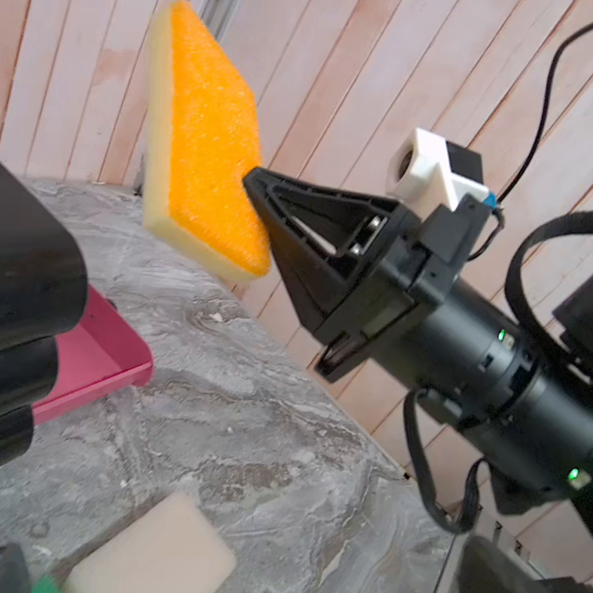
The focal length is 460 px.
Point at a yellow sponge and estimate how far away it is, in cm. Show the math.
Pixel: (200, 214)
Edges: (184, 1), (210, 271)
Apparent span = sqrt((210 - 184)**2 + (271 - 1)**2) = 271 px
True span ~ 12.2 cm
Distance from the camera = focal length * true span / apparent span = 460 * 12.2 / 271 = 20.7 cm
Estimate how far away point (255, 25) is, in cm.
73.1
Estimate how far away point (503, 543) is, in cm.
58.2
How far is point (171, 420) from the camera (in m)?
0.46
